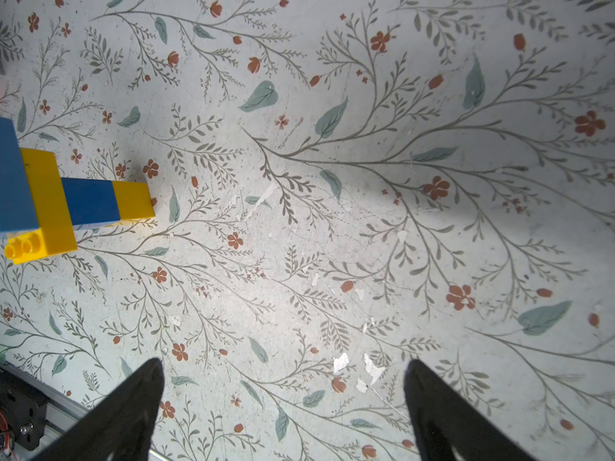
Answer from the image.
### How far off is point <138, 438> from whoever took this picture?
7.8 cm.

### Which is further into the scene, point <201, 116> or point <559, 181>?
Point <201, 116>.

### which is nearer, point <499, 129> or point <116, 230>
Point <499, 129>.

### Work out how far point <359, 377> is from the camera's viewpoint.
21.9 cm.

